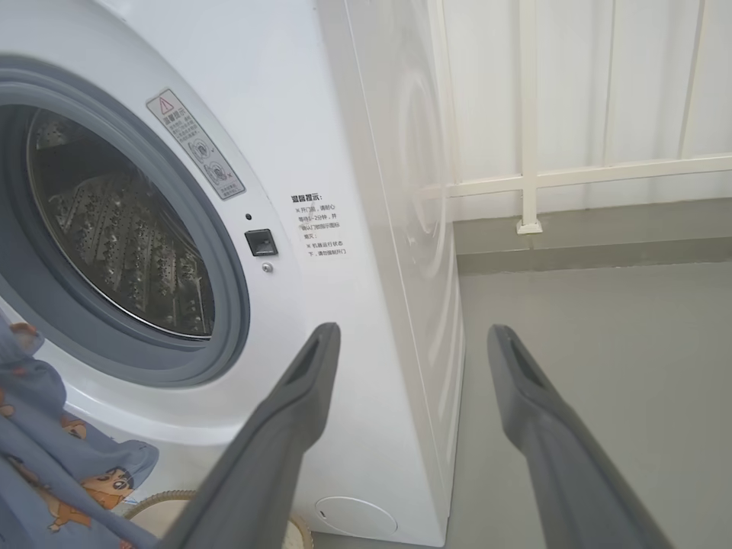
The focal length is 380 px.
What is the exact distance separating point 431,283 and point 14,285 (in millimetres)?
482

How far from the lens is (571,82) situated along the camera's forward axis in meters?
0.966

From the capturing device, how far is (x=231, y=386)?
0.426m

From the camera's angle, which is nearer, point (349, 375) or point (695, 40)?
point (349, 375)

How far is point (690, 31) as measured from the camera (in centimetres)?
83.5

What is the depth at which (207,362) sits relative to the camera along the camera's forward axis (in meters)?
0.410

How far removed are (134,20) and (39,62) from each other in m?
0.119

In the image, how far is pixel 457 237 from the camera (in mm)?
1223

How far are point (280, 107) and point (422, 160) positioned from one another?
0.787 ft

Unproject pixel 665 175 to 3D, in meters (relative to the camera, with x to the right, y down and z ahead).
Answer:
(0.839, -0.281, 0.983)

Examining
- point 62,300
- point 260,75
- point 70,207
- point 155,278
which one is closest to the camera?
point 260,75

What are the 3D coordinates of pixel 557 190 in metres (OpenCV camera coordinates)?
(0.601, -0.266, 1.145)

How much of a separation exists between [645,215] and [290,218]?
119.4 cm

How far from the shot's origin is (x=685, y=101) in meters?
0.903

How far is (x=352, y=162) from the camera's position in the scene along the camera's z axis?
248 millimetres

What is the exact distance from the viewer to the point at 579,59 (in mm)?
936

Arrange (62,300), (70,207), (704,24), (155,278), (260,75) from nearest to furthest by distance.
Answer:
(260,75)
(62,300)
(70,207)
(155,278)
(704,24)

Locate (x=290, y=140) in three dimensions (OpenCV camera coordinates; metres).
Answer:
(-0.046, -0.084, 0.250)

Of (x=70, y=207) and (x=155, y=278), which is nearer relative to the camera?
(x=70, y=207)

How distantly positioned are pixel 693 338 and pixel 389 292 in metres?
0.770

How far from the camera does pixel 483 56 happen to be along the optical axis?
99.9cm

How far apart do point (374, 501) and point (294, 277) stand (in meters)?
0.305

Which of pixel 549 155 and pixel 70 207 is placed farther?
pixel 549 155
